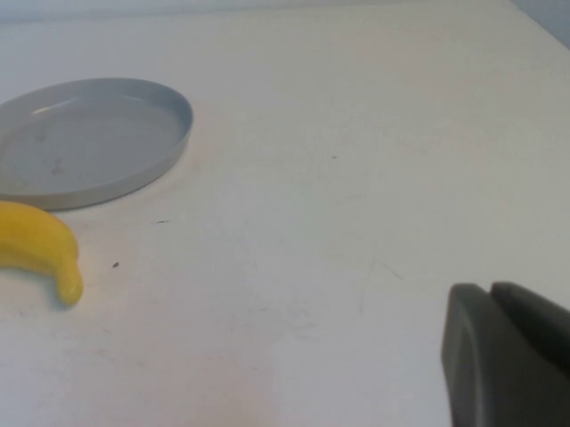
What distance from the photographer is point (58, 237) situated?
0.329 meters

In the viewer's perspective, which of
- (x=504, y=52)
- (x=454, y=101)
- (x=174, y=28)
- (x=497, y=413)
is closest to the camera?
(x=497, y=413)

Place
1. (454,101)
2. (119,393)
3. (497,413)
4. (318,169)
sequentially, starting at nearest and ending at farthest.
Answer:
(497,413)
(119,393)
(318,169)
(454,101)

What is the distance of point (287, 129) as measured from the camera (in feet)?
1.603

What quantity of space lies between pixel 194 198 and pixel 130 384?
0.165 meters

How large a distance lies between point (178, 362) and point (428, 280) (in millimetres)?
156

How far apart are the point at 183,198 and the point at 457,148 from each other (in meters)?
0.229

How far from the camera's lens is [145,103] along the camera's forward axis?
0.520 m

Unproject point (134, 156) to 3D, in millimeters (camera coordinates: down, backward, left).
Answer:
(-57, -450, 124)

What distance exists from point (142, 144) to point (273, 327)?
23.4cm

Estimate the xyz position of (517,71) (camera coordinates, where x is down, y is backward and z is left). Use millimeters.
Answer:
(-161, -572, -246)

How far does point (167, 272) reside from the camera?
34.4 cm

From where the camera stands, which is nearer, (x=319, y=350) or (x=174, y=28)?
(x=319, y=350)

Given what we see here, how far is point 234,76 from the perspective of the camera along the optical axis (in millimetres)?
587

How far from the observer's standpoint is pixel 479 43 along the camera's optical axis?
2.101 feet

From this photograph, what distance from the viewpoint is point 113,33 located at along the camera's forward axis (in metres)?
0.711

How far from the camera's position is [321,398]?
0.881 feet

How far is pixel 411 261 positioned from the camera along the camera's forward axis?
345 millimetres

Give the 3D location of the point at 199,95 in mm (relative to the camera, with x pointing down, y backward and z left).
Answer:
(-132, -551, 85)

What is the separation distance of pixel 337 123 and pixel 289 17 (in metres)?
0.315

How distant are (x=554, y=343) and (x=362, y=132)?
1.324 ft

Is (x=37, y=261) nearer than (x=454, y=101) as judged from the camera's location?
Yes

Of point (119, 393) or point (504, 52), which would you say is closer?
point (119, 393)
